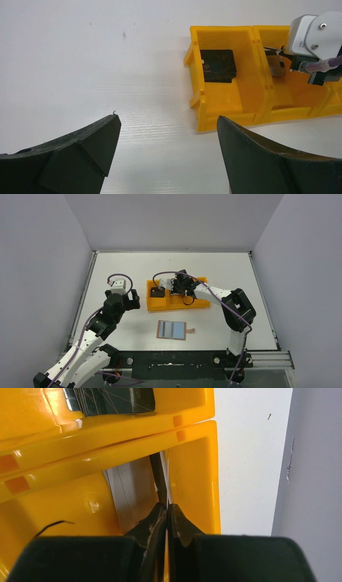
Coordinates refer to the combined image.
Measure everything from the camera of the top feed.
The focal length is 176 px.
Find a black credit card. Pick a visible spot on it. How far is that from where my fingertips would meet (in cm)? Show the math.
Where the fingertips would meet: at (167, 118), depth ≈ 14.9 cm
Black credit card: at (218, 64), depth ≈ 36.5 cm
Forward = object depth − fingertip depth = 36.5 − 14.9 = 21.6 cm
Right of the fingertips ≈ 9.8 cm
Down from the fingertips ≈ -8.8 cm
Straight-line distance = √(forward² + right² + down²) = √(21.6² + 9.8² + (-8.8)²) = 25.3 cm
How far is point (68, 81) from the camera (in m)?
0.326
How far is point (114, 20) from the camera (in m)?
0.374
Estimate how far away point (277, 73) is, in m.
0.384
